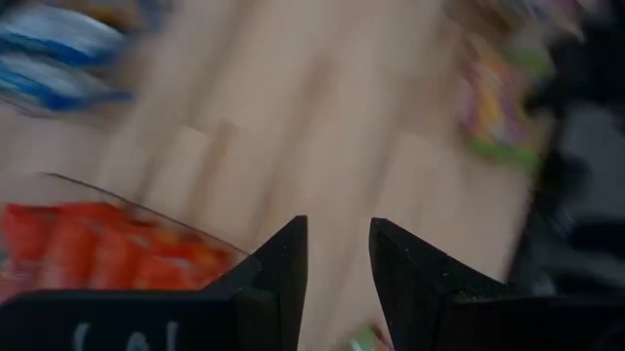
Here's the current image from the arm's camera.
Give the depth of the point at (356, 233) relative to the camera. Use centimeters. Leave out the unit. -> 41.4
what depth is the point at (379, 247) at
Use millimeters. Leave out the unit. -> 95
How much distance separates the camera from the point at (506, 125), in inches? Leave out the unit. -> 15.9
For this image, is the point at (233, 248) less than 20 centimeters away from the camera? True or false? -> false
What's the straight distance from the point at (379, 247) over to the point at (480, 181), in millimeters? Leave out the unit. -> 395
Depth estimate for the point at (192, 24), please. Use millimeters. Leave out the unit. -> 427
